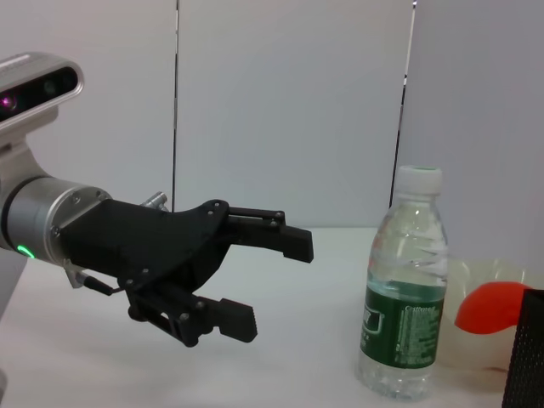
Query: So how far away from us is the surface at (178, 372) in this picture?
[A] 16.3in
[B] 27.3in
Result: [A] 16.3in
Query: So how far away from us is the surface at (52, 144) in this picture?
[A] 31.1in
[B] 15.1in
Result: [A] 31.1in
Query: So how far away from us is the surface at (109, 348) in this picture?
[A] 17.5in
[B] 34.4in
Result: [A] 17.5in
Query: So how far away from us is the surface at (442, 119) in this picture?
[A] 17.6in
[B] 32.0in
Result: [B] 32.0in
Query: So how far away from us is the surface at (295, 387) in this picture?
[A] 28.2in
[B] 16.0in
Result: [B] 16.0in
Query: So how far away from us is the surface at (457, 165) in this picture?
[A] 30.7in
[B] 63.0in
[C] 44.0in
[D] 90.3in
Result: [A] 30.7in
